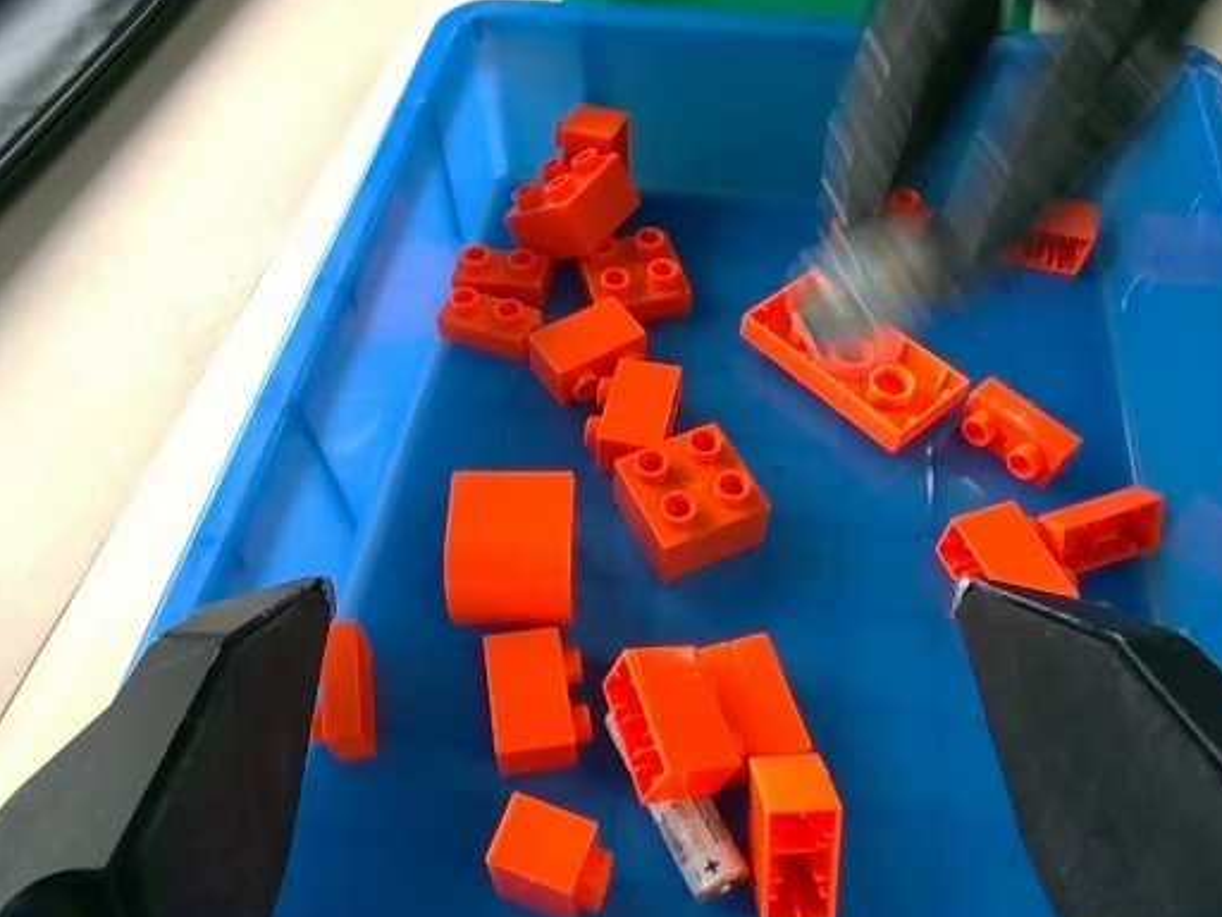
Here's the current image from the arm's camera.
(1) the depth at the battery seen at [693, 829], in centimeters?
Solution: Around 18.7 cm
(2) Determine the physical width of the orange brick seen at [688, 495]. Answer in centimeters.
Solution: Around 3.0 cm
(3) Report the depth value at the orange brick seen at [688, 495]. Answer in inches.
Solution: Around 8.7 in
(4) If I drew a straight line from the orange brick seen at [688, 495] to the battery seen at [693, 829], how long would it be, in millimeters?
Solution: Around 77 mm
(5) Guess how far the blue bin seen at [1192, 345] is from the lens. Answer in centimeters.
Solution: Around 22.2 cm
